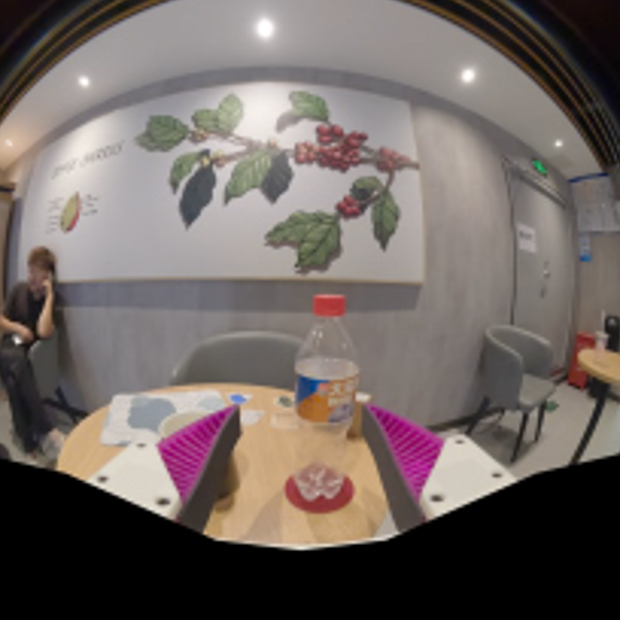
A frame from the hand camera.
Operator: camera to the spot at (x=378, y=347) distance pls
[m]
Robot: Depth: 1.48 m.
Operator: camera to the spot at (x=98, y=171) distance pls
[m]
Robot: Depth: 1.06 m.
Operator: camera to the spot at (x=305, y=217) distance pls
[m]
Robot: Depth: 1.28 m.
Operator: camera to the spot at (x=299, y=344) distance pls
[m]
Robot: Depth: 1.21 m.
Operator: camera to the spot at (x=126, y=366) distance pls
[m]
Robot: Depth: 1.33 m.
